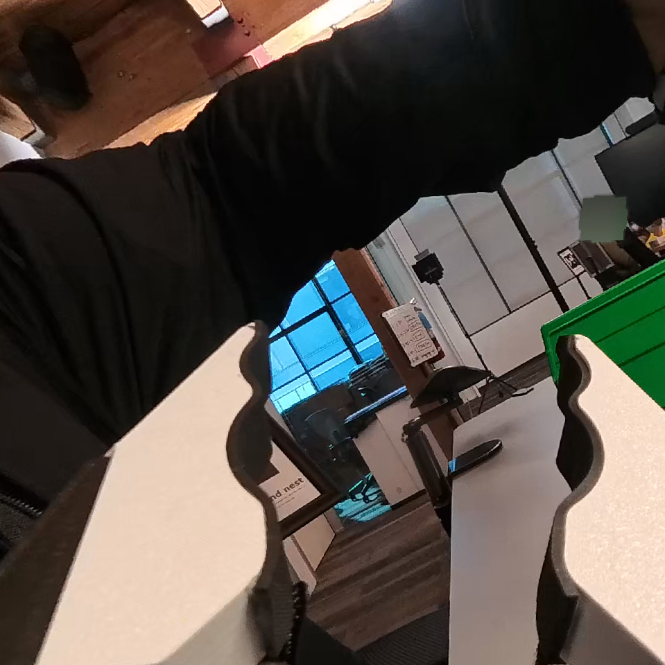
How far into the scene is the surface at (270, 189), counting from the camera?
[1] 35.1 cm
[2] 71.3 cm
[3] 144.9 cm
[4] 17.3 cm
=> 1
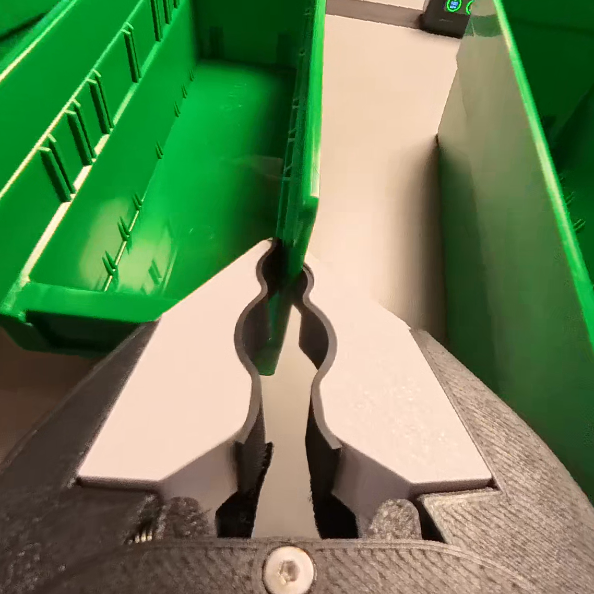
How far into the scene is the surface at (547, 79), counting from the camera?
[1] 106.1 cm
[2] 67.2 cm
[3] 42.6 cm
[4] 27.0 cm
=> 4
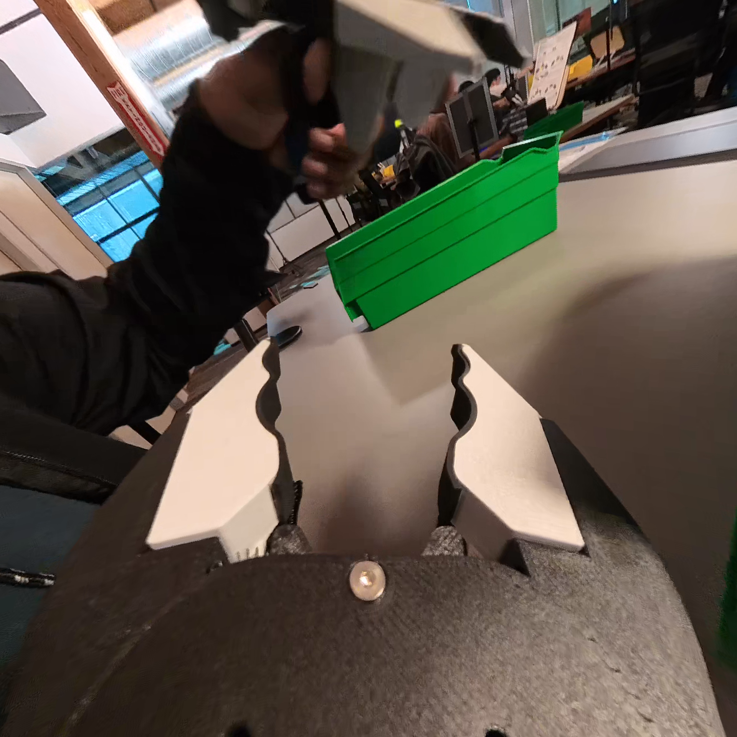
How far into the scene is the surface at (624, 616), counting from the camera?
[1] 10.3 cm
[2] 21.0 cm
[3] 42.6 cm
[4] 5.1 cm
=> 4
